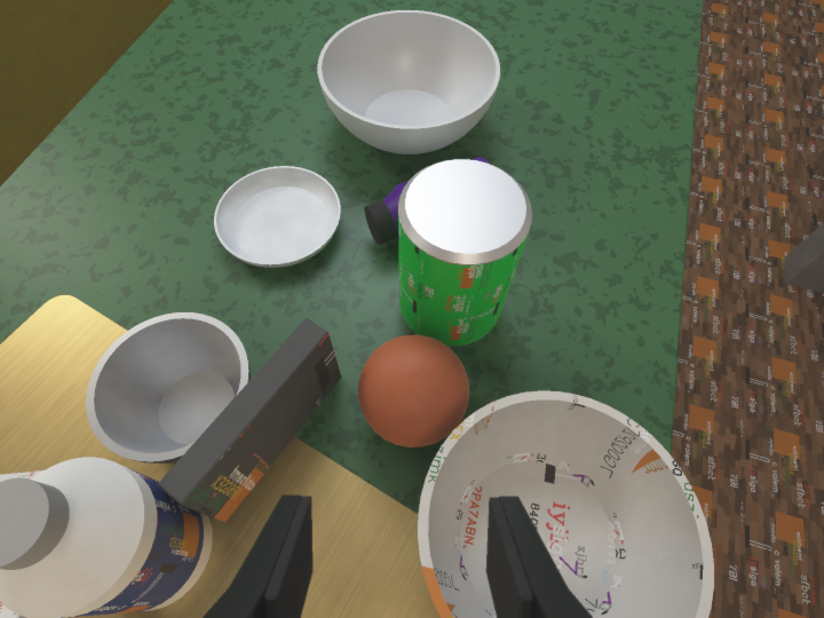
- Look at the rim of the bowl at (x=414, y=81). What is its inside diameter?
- 5.5 inches
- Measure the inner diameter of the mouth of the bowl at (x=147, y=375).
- 3.2 inches
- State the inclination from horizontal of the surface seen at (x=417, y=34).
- 71 degrees
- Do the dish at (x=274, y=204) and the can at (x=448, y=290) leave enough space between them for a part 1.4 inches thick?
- Yes
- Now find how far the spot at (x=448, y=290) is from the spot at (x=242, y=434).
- 5.2 inches
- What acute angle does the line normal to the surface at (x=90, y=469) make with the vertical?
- 54 degrees
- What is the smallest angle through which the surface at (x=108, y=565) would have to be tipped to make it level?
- 54 degrees
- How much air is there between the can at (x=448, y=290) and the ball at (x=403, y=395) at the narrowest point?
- 0.5 inches
